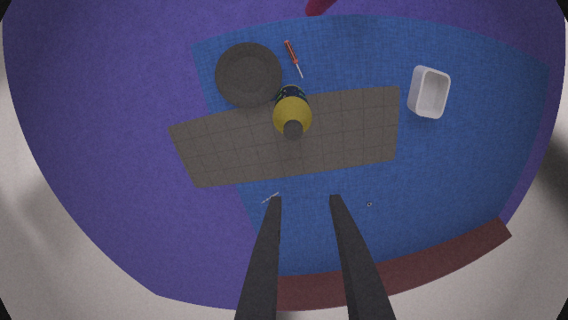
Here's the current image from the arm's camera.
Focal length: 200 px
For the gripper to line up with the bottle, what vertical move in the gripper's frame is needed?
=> 18 mm up
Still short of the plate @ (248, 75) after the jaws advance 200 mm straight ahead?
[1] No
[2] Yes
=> [2]
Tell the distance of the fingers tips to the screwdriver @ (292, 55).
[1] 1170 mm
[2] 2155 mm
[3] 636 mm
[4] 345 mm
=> [4]
